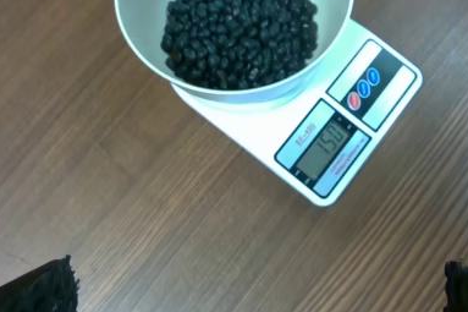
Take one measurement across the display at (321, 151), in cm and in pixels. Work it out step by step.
Physical size ≈ 5.0 cm
Edges: (305, 173), (341, 126)
Apparent size = √((341 − 305)² + (173 − 126)²) = 59 px
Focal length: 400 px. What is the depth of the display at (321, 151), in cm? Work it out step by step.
Depth = focal length × physical size ÷ apparent size = 400 × 5.0 ÷ 59 = 33.9 cm
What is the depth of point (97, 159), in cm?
35.1
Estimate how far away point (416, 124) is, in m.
0.356
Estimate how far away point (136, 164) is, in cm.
34.9
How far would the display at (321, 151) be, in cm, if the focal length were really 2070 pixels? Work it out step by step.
Depth = focal length × physical size ÷ apparent size = 2070 × 5.0 ÷ 59 = 175.4 cm
